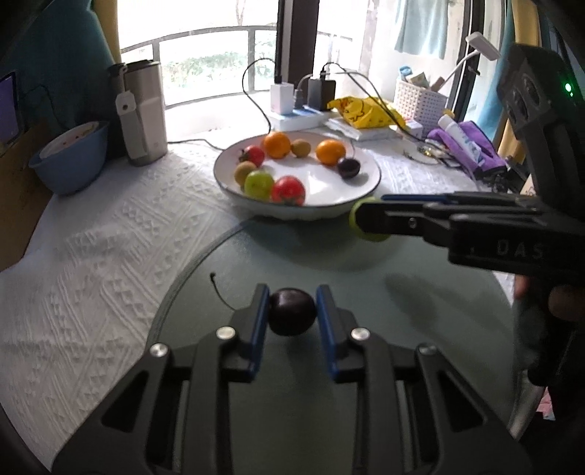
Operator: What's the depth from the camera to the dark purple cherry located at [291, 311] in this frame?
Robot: 11.2 cm.
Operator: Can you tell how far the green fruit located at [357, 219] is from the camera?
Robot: 13.4 cm.
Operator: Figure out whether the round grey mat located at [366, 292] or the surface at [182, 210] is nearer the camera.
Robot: The round grey mat located at [366, 292].
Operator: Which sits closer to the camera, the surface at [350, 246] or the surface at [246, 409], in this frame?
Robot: The surface at [246, 409].
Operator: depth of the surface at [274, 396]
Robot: 10.4 cm.
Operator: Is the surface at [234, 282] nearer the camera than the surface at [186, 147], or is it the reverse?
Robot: The surface at [234, 282].
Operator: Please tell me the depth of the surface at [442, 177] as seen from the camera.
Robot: 29.3 cm.
